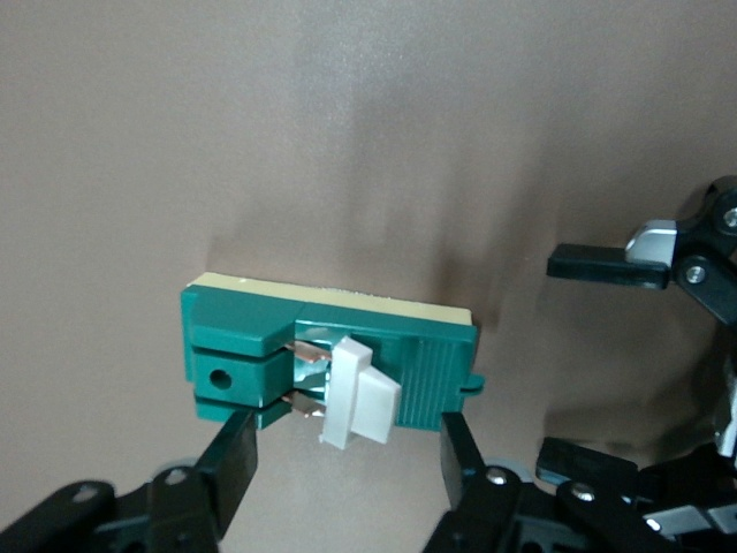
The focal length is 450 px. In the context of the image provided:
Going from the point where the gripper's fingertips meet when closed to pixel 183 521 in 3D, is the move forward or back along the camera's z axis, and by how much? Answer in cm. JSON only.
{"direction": "back", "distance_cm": 7.5}

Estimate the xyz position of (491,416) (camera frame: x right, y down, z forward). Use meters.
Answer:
(0.054, 0.063, 0.202)

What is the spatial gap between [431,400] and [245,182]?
11.5cm

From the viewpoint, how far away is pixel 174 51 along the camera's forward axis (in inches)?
6.72

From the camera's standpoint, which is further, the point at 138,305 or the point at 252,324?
the point at 138,305

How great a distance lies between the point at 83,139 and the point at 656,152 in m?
0.227

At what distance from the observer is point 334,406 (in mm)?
154

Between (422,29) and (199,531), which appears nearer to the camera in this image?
(199,531)

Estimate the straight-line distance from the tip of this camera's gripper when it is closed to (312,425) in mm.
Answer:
60

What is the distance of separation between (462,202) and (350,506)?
16.7 cm

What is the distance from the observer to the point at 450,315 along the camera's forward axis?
179 millimetres

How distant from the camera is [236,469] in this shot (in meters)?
0.138

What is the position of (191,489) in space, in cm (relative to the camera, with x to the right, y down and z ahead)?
(-4.4, 5.2, 10.8)

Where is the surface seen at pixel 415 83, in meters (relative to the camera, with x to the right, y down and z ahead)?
(0.016, -0.071, 0.162)

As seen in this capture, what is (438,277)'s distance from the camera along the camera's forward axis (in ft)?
0.606

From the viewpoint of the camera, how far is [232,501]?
0.435ft

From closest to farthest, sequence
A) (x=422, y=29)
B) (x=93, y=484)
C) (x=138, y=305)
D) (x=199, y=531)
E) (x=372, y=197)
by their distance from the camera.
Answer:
1. (x=199, y=531)
2. (x=93, y=484)
3. (x=422, y=29)
4. (x=372, y=197)
5. (x=138, y=305)

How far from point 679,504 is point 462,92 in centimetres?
15.9

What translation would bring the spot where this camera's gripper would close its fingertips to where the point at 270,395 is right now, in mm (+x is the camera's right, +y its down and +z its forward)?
(-27, -16, 1)

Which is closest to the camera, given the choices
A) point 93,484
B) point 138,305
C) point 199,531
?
point 199,531

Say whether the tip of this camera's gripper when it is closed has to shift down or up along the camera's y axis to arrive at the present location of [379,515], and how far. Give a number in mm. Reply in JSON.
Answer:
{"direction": "down", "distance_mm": 65}

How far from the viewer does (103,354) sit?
0.224 m

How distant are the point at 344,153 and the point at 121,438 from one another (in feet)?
0.645

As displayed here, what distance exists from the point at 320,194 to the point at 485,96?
0.072 metres

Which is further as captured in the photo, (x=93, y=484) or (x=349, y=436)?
(x=349, y=436)

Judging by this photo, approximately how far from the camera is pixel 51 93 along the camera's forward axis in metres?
0.183

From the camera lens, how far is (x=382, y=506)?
230mm
